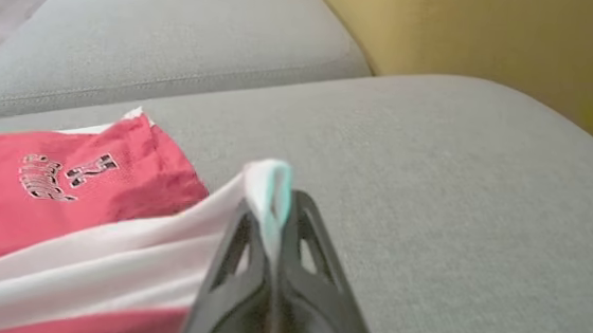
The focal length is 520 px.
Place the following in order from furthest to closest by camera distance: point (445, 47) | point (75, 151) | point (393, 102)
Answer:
point (445, 47), point (393, 102), point (75, 151)

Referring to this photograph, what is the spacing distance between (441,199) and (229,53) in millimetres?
420

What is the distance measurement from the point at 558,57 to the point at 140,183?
564 mm

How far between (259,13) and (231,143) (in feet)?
1.46

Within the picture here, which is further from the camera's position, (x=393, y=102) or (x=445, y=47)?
(x=445, y=47)

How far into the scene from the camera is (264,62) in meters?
0.67

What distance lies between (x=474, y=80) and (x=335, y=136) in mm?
214

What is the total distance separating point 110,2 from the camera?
85.9 cm

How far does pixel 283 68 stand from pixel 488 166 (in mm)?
355

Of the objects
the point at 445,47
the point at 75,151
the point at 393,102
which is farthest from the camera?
the point at 445,47

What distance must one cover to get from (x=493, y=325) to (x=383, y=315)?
0.171 feet

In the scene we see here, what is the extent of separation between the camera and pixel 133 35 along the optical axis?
716mm

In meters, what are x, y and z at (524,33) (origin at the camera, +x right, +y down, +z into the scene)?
(0.271, -0.159, 0.633)

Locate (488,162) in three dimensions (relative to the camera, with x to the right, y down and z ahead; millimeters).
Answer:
(136, -3, 377)

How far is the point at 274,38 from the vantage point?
27.84 inches

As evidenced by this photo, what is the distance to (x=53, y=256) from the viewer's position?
0.650 feet

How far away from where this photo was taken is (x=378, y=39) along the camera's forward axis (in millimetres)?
727

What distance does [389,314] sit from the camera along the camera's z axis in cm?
25.9

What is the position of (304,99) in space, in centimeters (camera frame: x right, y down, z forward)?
(0.7, -6.1, 47.9)

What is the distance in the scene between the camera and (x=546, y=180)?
1.183 ft

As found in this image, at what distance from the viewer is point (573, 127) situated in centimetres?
45.9
